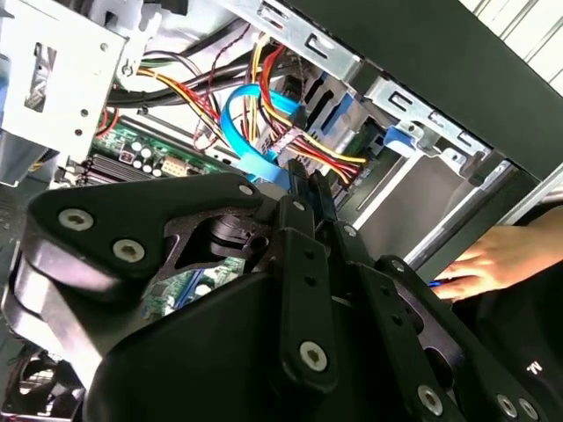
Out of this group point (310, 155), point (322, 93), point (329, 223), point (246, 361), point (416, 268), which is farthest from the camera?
point (322, 93)

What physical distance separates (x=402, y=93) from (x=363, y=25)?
0.038 meters

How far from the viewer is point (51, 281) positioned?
6.6cm

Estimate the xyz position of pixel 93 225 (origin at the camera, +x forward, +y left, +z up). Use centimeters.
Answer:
(7.0, 3.8, -0.3)

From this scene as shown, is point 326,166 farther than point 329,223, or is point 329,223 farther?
point 326,166

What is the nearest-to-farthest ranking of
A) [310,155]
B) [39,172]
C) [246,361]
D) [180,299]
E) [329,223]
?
1. [246,361]
2. [329,223]
3. [310,155]
4. [39,172]
5. [180,299]

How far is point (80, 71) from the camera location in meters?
0.140

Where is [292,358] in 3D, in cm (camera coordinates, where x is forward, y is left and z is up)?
(6.2, -0.2, -2.7)

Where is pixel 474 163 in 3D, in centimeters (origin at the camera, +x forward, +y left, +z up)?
(19.3, -10.8, 2.5)

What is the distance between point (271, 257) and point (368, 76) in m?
0.099

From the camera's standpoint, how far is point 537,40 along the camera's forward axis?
331mm

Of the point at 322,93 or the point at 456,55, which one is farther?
the point at 322,93

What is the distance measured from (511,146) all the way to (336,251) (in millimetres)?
127

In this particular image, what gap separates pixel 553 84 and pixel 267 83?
35.2 cm

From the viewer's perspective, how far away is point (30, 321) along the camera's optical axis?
7.5 cm

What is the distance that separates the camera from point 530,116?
17.0 centimetres

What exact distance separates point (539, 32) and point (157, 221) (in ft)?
1.332

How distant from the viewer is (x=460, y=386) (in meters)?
0.088

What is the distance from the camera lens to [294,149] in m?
0.182

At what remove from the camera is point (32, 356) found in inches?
13.49

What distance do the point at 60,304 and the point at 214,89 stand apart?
8.41 inches

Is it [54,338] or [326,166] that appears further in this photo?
[326,166]

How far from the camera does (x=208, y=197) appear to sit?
9.9 cm
